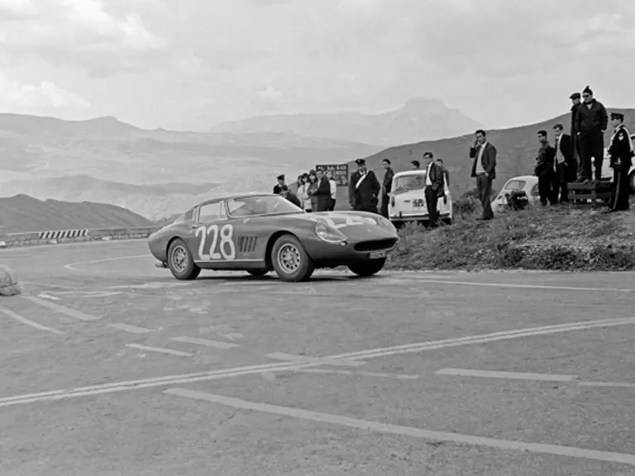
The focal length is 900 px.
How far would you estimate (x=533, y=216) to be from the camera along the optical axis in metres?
17.4

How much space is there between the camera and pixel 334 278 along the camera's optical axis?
14.0 meters

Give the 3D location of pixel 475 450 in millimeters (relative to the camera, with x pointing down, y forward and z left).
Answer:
(1094, 4637, -813)

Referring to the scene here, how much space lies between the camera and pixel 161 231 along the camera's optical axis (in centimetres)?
1611

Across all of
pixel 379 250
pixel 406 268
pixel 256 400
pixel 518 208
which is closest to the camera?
pixel 256 400

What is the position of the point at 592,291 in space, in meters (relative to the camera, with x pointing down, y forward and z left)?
(0.62, 10.48, -3.19)

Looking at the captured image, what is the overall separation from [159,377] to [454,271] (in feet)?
28.2

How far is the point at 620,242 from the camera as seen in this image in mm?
13961

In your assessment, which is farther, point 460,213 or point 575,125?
point 460,213

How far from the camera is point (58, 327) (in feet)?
32.5

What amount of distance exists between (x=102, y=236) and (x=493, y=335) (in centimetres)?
4331

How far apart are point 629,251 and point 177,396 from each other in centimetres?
919

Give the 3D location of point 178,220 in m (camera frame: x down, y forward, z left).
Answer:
(-0.32, 16.00, 2.47)

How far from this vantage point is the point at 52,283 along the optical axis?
51.7ft

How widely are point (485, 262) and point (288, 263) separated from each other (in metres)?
3.78

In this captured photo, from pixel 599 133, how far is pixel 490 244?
10.8 ft

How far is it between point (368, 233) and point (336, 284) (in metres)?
1.09

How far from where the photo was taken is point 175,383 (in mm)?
6789

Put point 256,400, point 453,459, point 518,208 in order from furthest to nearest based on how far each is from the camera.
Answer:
point 518,208, point 256,400, point 453,459

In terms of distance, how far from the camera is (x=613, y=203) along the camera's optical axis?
16516mm

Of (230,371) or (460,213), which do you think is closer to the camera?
(230,371)

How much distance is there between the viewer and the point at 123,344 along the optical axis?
8.63m

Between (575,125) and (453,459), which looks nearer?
(453,459)
